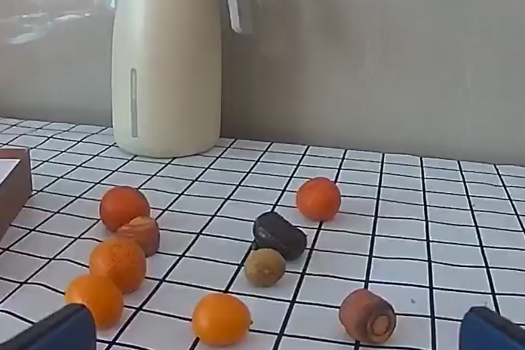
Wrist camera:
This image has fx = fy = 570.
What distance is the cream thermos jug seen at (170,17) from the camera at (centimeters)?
Its depth is about 60.0 centimeters.
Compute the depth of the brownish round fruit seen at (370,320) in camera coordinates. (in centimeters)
Estimated at 31.9 centimeters.
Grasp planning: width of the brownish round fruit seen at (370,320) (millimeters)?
Approximately 35 millimeters.
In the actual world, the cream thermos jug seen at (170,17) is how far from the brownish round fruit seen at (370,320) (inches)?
Straight line: 16.6 inches.
